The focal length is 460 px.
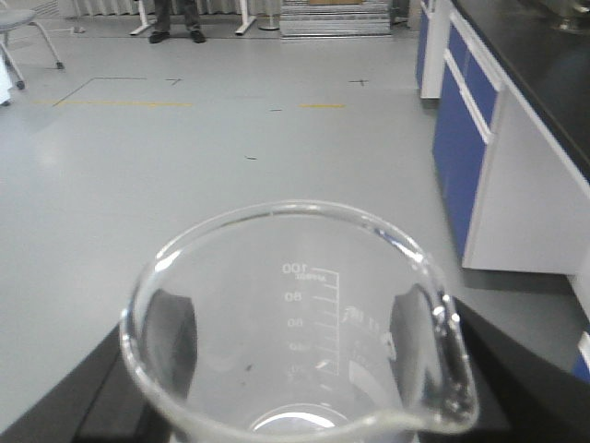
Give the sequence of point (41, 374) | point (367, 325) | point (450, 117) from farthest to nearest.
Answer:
point (450, 117) > point (41, 374) > point (367, 325)

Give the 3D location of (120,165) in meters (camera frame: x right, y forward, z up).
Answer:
(-0.873, 2.296, 0.202)

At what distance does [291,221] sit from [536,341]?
140.7 centimetres

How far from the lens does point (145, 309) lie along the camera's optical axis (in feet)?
0.321

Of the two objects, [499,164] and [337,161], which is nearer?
[499,164]

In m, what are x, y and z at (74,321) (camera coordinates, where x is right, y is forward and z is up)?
(-0.691, 1.442, -0.364)

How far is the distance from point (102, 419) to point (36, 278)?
5.900 feet

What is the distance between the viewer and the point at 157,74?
3473mm

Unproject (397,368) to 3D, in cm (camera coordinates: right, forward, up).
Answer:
(2.4, 10.7, -3.8)

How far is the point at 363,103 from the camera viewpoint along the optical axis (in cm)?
283.1

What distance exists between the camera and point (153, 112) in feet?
9.381

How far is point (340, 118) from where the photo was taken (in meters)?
2.663

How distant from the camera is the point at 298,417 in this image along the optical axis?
11.7cm

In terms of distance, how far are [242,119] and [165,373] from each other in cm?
269.0

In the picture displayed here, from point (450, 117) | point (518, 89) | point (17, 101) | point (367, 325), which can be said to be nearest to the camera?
point (367, 325)

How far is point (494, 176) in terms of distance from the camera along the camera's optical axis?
4.168ft

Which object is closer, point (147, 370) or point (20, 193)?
point (147, 370)

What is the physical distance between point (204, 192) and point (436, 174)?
1059 mm

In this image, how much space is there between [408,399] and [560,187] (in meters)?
1.360

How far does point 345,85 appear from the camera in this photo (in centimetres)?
312.3

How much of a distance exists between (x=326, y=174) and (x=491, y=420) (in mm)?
2068

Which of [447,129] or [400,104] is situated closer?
[447,129]

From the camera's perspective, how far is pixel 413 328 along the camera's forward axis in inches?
4.08
